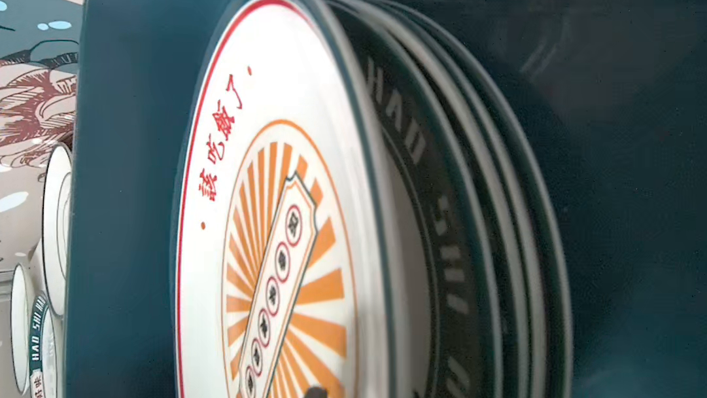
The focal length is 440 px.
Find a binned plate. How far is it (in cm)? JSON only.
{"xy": [53, 256], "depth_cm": 53.4}
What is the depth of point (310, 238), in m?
0.125
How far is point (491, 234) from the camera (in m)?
0.090
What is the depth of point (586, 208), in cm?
11.1
